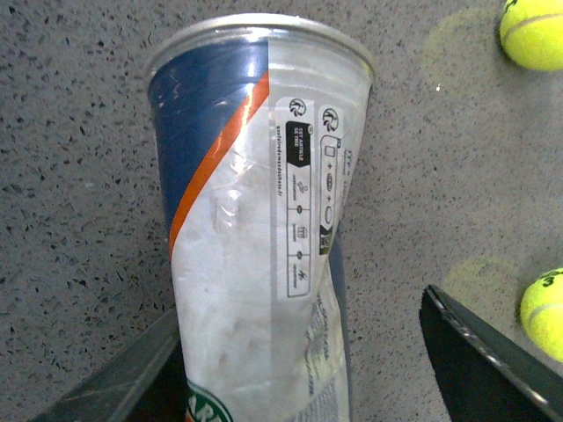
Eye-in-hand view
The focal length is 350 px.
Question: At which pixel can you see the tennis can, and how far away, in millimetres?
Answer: x=255, y=220, 67 mm

